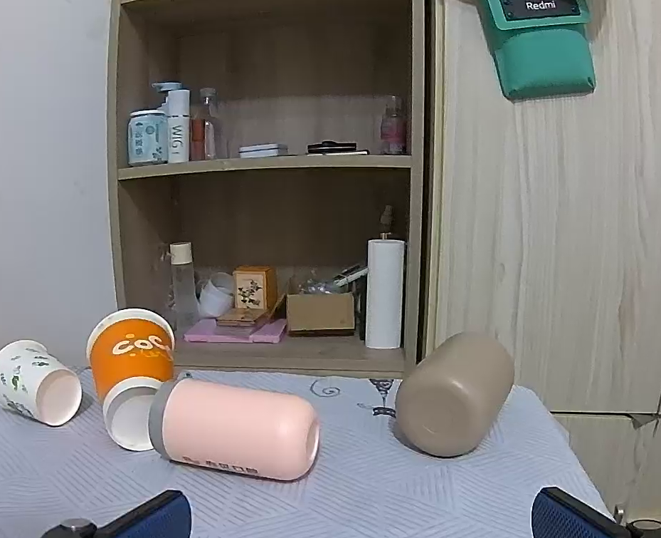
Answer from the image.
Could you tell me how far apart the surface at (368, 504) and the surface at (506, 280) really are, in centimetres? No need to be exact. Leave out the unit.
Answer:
46
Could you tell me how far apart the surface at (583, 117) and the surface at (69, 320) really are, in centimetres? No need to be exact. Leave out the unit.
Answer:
120
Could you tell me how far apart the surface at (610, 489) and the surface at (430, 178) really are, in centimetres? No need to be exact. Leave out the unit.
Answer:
58
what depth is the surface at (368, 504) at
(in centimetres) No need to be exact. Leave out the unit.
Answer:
32
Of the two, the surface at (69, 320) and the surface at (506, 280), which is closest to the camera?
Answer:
surface at (506, 280)
